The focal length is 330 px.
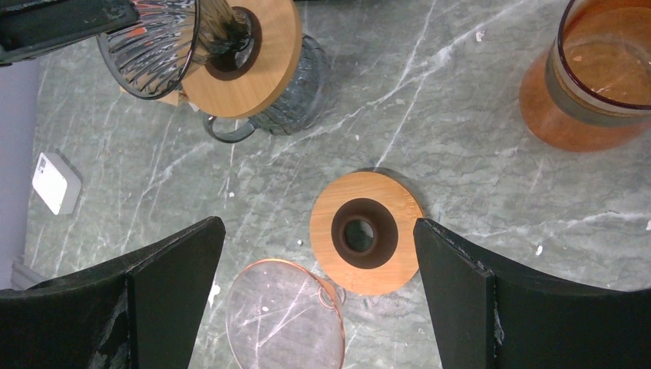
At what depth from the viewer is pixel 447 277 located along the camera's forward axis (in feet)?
0.352

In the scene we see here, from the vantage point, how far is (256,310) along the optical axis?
393 millimetres

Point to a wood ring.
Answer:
(384, 266)

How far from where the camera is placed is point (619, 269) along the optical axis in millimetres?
247

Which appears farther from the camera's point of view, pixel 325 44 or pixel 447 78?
pixel 325 44

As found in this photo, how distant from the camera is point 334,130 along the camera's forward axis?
0.351m

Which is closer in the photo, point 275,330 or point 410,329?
point 410,329

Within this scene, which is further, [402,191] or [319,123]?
[319,123]

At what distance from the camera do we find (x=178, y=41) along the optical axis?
214 mm

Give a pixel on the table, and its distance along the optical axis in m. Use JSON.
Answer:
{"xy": [460, 154], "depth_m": 0.296}

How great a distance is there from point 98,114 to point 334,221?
1.514ft

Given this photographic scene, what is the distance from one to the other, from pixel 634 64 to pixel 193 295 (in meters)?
0.324

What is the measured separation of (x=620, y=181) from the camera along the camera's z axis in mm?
246

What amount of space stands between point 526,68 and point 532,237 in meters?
0.139

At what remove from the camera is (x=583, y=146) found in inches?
9.34

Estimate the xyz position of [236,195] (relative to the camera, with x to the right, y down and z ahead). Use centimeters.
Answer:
(-11.7, 1.6, 41.1)

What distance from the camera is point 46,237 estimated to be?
24.43 inches

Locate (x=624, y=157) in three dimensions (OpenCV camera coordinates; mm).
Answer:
(218, -19, 245)

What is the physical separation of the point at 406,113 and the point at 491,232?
131mm
